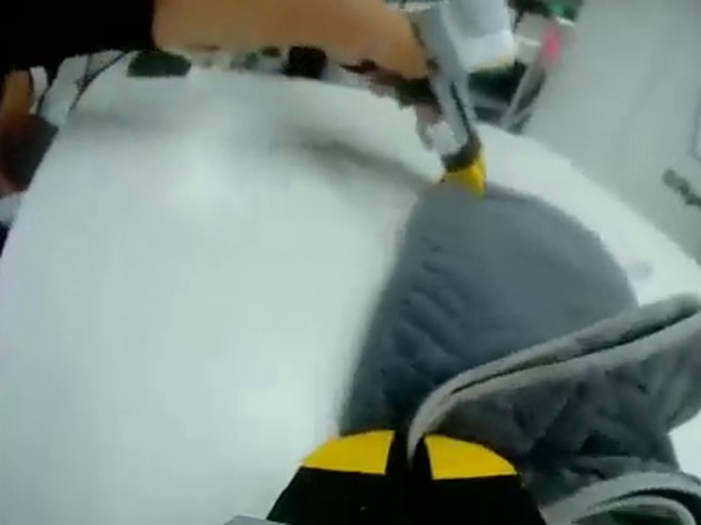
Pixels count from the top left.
the spot at [225, 408] depth value:
12 cm.
true distance the spot at [225, 408] to the spot at [640, 136]:
283 cm.
the spot at [408, 346] depth value:
15 cm.
Distance (the spot at [487, 222], the spot at [373, 387]):
17 cm.
camera range to the spot at [373, 387]:
14 cm.
measured depth of the spot at [487, 222]:
26 cm.
